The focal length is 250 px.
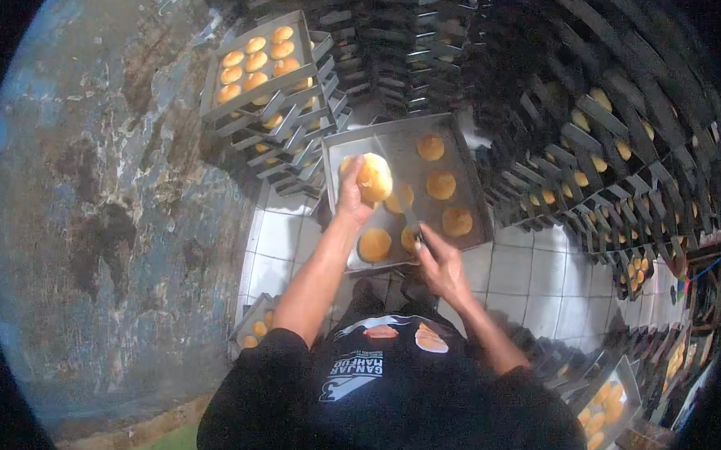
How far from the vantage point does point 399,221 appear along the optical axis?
0.735 meters

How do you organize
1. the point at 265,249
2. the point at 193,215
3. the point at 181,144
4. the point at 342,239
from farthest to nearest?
the point at 265,249 → the point at 193,215 → the point at 181,144 → the point at 342,239

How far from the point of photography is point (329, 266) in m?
0.444

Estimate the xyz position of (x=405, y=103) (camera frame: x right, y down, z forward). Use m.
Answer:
(0.267, -0.725, 1.353)

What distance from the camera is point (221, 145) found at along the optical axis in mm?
1133

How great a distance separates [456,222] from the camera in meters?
0.723

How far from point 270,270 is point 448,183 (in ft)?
4.143

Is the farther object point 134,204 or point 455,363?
point 134,204

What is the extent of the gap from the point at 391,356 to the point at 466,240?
49.8cm

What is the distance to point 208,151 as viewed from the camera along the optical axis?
1046 mm

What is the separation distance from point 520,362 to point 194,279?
1334mm

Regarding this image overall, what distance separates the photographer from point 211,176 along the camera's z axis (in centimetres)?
111.2

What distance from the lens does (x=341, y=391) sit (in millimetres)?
212

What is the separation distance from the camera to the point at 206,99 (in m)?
0.767

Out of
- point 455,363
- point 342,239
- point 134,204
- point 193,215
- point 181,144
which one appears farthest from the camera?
point 193,215

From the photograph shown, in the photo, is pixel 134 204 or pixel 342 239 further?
pixel 134 204

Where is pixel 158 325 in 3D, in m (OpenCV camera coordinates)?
(-0.910, 0.462, 0.777)

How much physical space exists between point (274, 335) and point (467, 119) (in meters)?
1.854

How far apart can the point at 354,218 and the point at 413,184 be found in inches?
14.89

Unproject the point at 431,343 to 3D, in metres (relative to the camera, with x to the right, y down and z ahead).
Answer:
(0.111, 0.187, 0.349)

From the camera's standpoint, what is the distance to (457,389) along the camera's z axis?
306 millimetres

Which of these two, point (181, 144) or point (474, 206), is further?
point (181, 144)

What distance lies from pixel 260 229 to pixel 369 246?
3.625 feet
